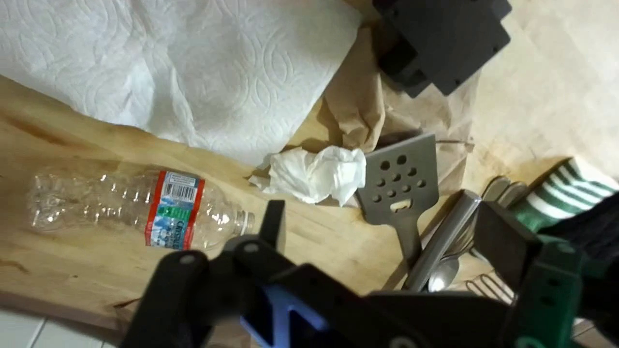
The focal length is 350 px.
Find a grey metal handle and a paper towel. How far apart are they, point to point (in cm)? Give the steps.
Grey metal handle: at (445, 237), depth ≈ 42.7 cm
Paper towel: at (193, 72), depth ≈ 28.3 cm
Difference in the image plane ≈ 29.9 cm
Depth difference = 42.7 - 28.3 = 14.4 cm
Straight-line distance = √(difference in the image plane² + depth difference²) = √(29.9² + 14.4²) = 33.2 cm
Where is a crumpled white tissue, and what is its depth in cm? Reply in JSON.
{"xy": [316, 174], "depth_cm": 32.8}
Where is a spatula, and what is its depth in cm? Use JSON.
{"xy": [396, 181], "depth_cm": 37.3}
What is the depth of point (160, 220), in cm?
31.7
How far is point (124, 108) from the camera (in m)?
0.29
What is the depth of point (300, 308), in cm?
8.6
